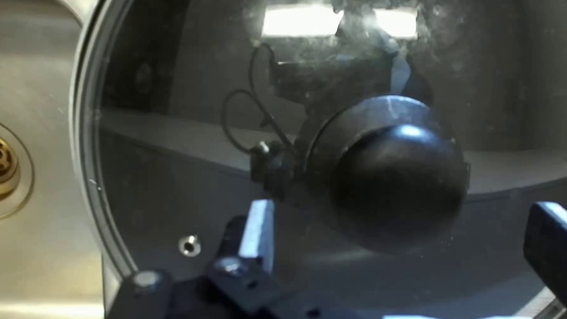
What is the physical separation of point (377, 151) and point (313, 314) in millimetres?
78

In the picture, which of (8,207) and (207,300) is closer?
(207,300)

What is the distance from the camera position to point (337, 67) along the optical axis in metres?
0.188

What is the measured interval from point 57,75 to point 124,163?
33.0 centimetres

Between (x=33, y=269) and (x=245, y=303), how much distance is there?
1.850 feet

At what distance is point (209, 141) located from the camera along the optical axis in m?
0.202

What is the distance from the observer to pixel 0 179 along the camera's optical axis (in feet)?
1.735

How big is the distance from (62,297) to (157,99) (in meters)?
0.486

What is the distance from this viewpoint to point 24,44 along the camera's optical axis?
0.455 metres

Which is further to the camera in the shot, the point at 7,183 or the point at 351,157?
the point at 7,183

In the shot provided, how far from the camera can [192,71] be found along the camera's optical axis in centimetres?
19.8

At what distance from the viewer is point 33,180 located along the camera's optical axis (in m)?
0.534

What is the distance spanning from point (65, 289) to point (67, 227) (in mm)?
85

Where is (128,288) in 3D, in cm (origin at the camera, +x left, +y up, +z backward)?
(3.5, -2.9, -10.6)

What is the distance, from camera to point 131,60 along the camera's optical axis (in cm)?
19.6

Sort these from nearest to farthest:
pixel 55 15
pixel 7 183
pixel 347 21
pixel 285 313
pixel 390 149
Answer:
pixel 285 313, pixel 390 149, pixel 347 21, pixel 55 15, pixel 7 183

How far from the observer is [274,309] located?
0.092 metres

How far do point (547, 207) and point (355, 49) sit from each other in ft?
0.305

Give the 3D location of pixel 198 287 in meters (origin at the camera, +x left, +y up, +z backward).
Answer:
(0.021, -0.032, -0.115)

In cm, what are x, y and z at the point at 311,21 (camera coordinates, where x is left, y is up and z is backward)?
(-1.2, 5.6, -18.8)

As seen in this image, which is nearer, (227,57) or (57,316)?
(227,57)

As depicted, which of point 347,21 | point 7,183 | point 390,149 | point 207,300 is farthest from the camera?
point 7,183

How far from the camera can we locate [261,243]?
129 mm
